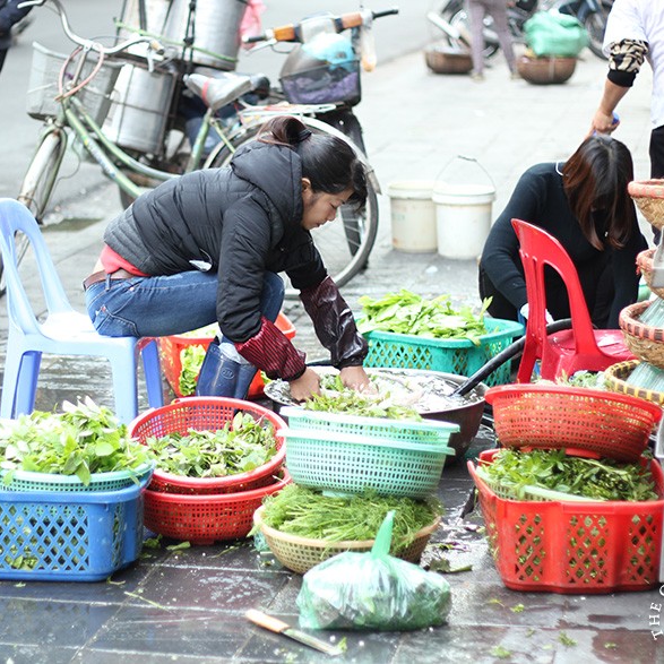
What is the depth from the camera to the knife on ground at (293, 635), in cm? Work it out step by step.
Edges: (244, 612), (341, 653)
True span across the view ≈ 28.8 cm
Apparent span = sqrt((341 - 244)^2 + (653 - 612)^2) = 105 px
Focal length ≈ 2520 px
Depth = focal length * true span / apparent span = 2520 * 28.8 / 105 = 691.2 cm
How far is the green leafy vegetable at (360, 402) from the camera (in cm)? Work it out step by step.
Edges: (304, 403), (421, 419)
True span across the view ≈ 39.2 cm
Apparent span = sqrt((421 - 304)^2 + (419 - 403)^2) = 118 px
Depth = focal length * true span / apparent span = 2520 * 39.2 / 118 = 837.2 cm
